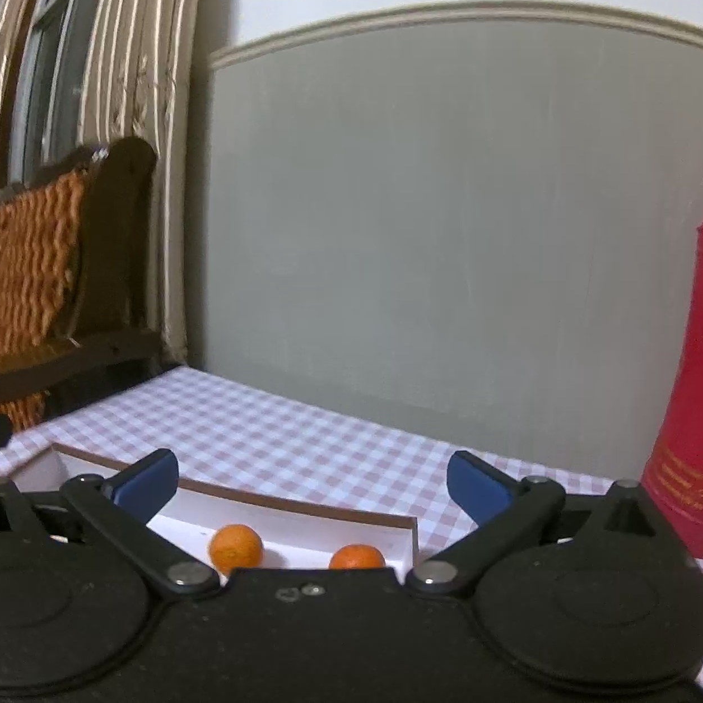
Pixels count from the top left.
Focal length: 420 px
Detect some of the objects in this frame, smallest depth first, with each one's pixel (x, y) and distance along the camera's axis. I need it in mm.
1. orange fruit: [356, 556]; 253 mm
2. orange fruit: [233, 546]; 254 mm

